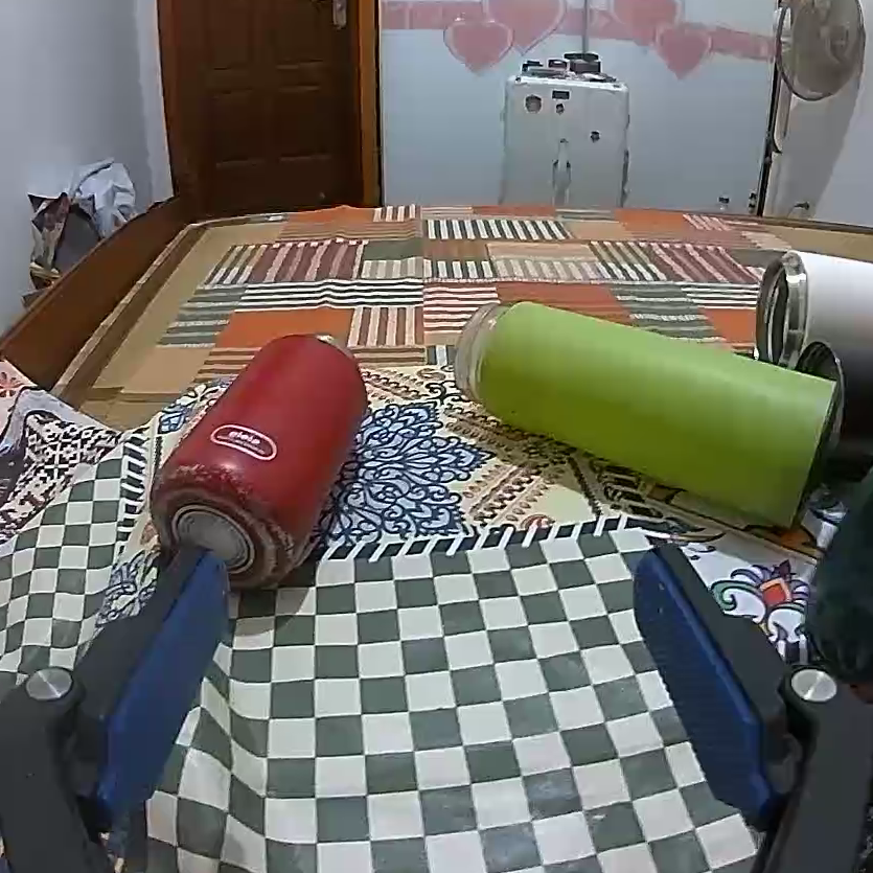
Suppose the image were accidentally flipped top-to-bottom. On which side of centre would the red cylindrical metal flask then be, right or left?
left
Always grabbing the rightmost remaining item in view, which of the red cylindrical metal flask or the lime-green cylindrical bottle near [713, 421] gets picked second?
the red cylindrical metal flask
